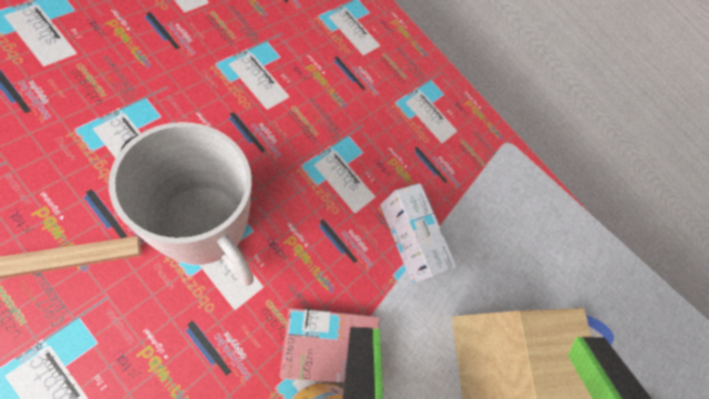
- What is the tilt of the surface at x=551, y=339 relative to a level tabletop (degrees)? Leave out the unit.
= 0
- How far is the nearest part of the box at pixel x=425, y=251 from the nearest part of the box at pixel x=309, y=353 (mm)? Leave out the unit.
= 63
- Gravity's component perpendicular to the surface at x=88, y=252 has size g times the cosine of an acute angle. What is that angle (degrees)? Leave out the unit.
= 0
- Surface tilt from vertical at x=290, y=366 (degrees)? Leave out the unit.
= 90
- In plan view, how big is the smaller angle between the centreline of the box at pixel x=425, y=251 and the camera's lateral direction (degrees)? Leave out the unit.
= 69
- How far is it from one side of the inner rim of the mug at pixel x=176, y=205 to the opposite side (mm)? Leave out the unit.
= 91
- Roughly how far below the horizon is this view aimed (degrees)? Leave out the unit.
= 65
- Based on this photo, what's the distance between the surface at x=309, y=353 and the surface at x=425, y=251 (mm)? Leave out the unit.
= 156
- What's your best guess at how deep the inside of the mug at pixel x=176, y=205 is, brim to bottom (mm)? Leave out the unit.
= 120
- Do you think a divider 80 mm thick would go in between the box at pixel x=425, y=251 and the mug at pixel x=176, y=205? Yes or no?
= yes
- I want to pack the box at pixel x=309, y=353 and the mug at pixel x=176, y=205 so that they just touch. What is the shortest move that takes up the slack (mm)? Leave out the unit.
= 52
